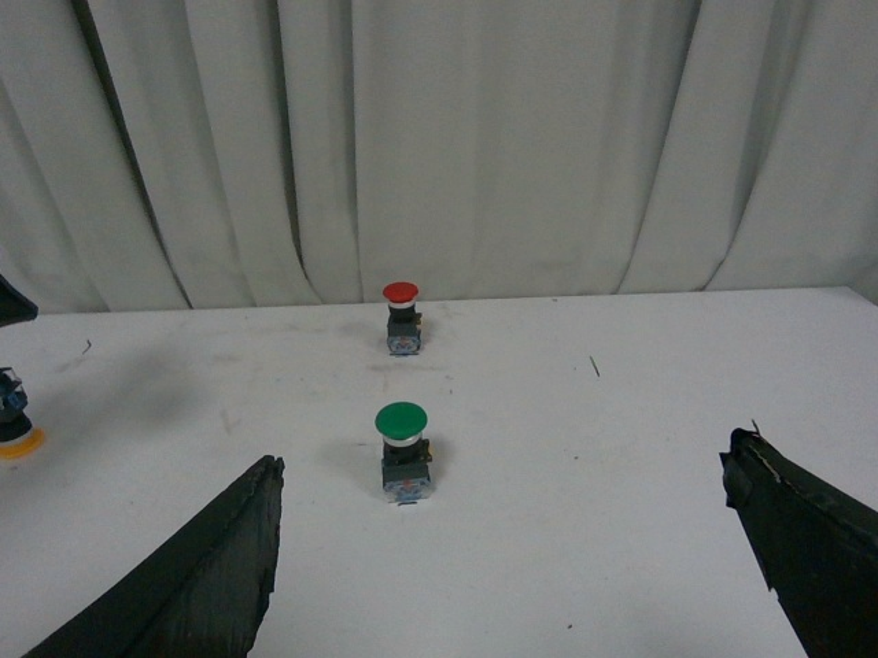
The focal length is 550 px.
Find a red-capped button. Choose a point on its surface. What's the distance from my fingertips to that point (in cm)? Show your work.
Where the fingertips would meet: pixel (482, 458), depth ≈ 10.0 cm
Red-capped button: pixel (401, 294), depth ≈ 58.3 cm
Ahead = object depth - fingertip depth = 58.3 - 10.0 = 48.3 cm
Right of the fingertips ≈ -4.9 cm
Down from the fingertips ≈ -6.7 cm
Distance = √(ahead² + right² + down²) = √(48.3² + (-4.9)² + (-6.7)²) = 49.0 cm
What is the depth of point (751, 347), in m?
0.610
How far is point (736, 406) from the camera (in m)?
0.523
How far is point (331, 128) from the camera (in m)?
0.575
